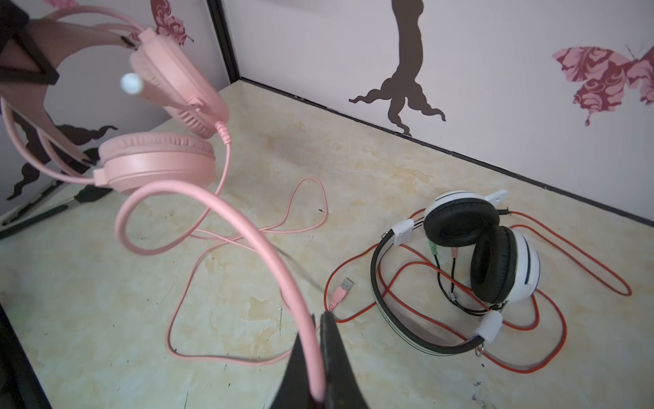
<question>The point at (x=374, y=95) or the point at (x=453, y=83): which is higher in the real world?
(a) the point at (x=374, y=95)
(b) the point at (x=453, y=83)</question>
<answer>(b)</answer>
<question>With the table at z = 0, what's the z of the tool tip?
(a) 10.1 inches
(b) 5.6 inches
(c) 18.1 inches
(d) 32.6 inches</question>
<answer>(a)</answer>
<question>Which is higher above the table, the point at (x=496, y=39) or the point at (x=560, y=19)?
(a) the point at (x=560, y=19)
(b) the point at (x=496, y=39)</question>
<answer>(a)</answer>
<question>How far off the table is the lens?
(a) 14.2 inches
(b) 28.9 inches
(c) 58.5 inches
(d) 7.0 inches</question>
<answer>(a)</answer>
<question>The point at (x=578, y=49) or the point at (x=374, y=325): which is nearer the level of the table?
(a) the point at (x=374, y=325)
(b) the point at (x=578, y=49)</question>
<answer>(a)</answer>
